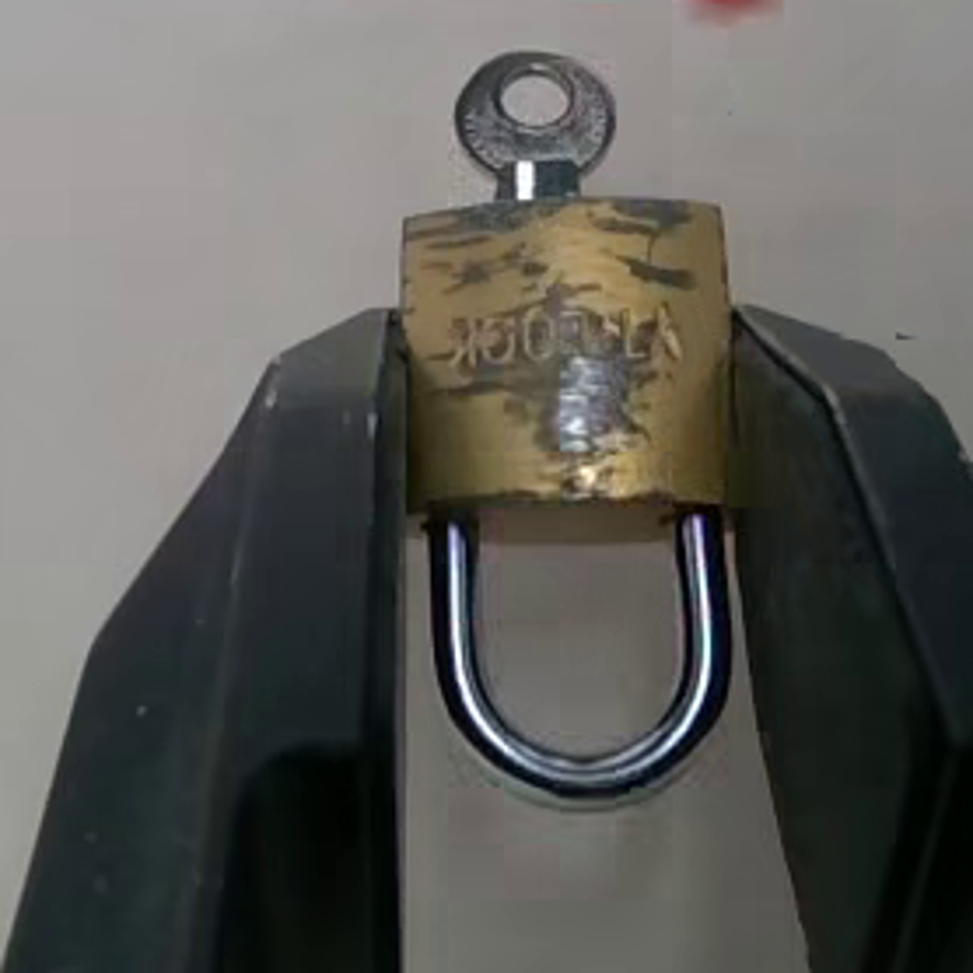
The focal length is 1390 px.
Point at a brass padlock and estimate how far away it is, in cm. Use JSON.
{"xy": [565, 365], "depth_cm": 9.1}
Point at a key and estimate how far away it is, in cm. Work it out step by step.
Pixel: (530, 117)
Edge pixels: (456, 126), (614, 126)
Apparent size = 614 - 456 = 158 px
True size ≈ 1.3 cm
Distance from the camera = focal length × true size / apparent size = 1390 × 1.3 / 158 = 11.4 cm
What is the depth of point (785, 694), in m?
0.08
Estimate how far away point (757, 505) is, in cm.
9.1
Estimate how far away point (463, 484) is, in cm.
9.0
